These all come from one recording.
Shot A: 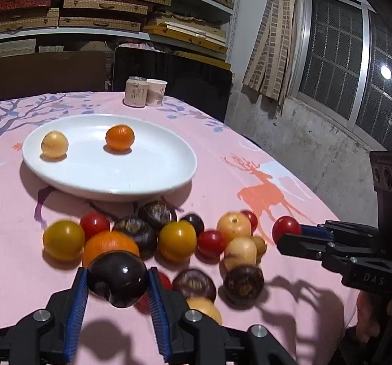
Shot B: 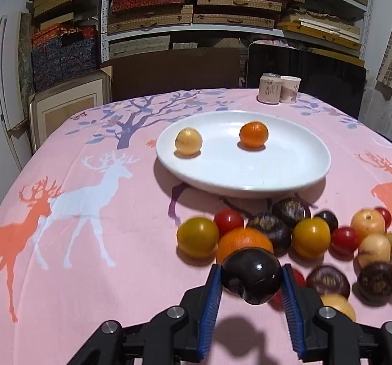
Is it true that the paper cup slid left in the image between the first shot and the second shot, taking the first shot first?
no
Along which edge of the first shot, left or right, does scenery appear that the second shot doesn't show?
right
